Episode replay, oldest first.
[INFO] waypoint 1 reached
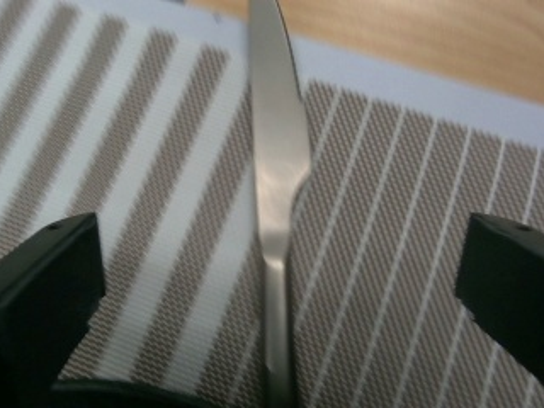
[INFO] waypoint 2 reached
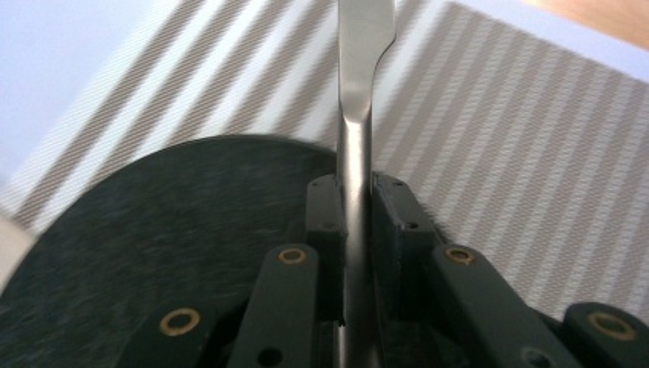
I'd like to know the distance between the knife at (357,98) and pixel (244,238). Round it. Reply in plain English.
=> The distance from the knife at (357,98) to pixel (244,238) is 8 centimetres.
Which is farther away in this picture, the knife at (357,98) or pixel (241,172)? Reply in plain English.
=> Of the pair the knife at (357,98) and pixel (241,172), the one farther out is pixel (241,172).
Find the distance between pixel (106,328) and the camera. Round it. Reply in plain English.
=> Looking through the camera, pixel (106,328) is about 14 centimetres away.
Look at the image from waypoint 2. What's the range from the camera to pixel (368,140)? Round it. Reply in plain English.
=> The estimated depth of pixel (368,140) from the camera is 11 centimetres.
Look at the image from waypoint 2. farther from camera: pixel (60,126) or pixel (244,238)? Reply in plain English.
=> Depth comparison of pixel (60,126) and pixel (244,238): the farther is pixel (60,126).
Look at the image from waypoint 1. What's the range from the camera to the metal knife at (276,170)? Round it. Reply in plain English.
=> In camera coordinates, the metal knife at (276,170) has a depth of 14 centimetres.
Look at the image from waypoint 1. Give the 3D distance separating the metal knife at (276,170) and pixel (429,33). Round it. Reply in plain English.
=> The 3D distance between the metal knife at (276,170) and pixel (429,33) comes to 9 centimetres.
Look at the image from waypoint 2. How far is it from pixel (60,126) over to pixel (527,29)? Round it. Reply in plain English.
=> The direct distance between pixel (60,126) and pixel (527,29) works out to 26 centimetres.
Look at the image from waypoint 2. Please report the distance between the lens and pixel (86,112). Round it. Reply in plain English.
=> The camera is separated from pixel (86,112) by 18 centimetres.
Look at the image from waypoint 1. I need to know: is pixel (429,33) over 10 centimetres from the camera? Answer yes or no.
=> yes
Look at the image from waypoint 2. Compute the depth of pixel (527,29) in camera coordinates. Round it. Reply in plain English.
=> Pixel (527,29) appears at a camera distance of 18 centimetres.
